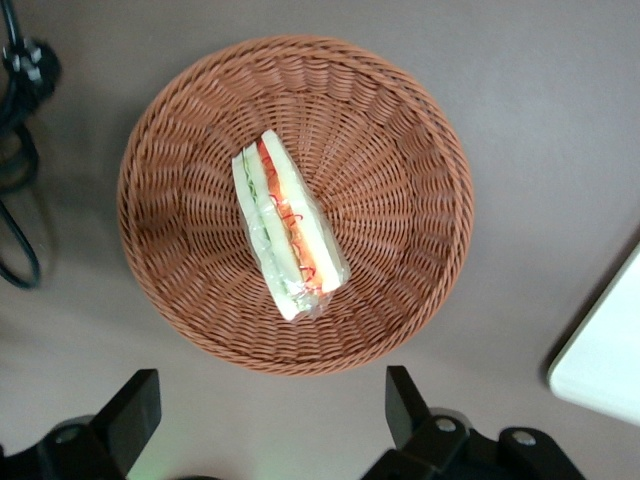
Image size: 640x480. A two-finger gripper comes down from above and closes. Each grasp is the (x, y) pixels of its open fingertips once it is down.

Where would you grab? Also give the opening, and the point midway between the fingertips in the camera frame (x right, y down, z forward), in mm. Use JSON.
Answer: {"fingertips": [[263, 289], [334, 229]], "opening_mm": 71, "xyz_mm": [-18, 11, 283]}

